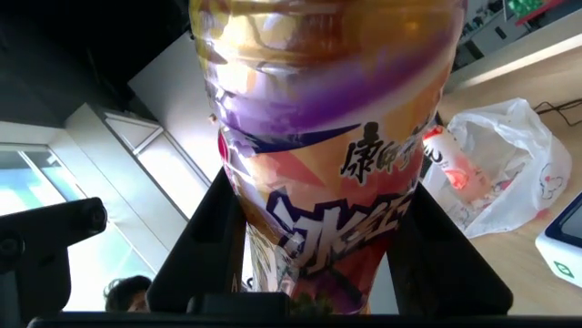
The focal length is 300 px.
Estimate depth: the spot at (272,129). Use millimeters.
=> 66
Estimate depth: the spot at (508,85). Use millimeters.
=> 784
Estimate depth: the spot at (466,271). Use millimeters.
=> 70
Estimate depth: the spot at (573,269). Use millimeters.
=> 312
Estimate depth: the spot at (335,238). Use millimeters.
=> 81
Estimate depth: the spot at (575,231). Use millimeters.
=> 318
